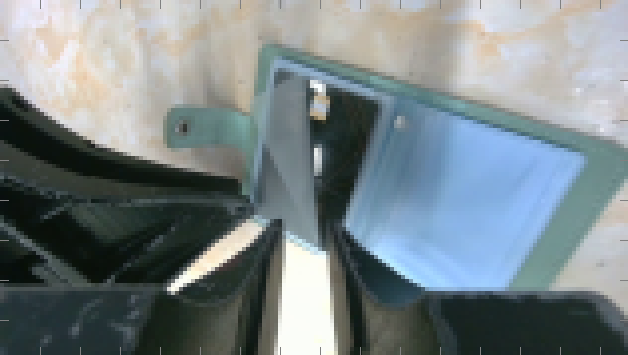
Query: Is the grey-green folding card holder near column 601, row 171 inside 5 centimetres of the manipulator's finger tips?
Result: No.
